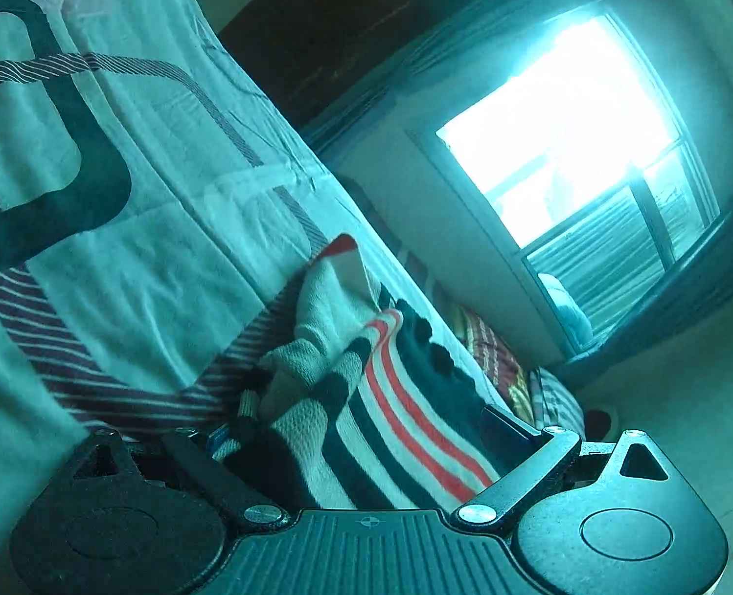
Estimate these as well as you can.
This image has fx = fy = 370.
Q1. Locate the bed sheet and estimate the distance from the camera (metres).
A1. 150,257, 0.139 m

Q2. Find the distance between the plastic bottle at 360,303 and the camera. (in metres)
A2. not visible

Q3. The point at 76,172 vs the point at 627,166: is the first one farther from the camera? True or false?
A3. false

